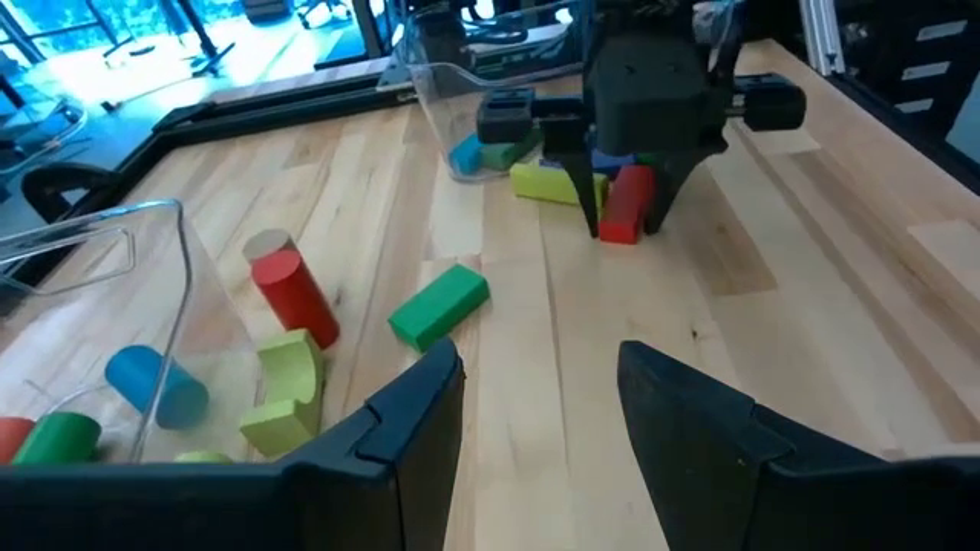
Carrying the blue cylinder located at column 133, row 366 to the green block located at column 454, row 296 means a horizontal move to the right in the frame.
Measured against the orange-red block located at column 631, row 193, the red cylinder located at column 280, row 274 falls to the left in the image.
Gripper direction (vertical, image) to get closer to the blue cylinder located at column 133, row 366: down.
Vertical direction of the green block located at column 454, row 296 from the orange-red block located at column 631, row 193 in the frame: down
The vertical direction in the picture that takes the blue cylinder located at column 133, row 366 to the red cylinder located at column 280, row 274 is up.
